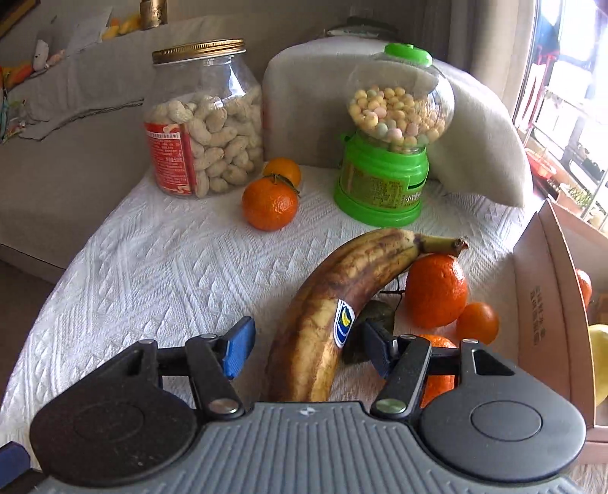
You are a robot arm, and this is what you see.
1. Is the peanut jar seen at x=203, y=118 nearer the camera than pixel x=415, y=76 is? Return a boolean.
false
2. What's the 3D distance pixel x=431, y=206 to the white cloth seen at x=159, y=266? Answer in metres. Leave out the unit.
0.25
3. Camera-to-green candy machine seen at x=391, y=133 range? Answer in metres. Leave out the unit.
0.18
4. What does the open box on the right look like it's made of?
Cardboard
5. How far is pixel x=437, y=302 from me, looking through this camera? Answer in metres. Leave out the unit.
0.15
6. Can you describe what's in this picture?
A gripper reaches toward fruit on a white textured cloth, with a jar of peanuts, a green candy dispenser and a cardboard box around it.
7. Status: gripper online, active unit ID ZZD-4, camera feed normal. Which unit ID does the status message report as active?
The active unit ID is ZZD-4.
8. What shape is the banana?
Long and curved
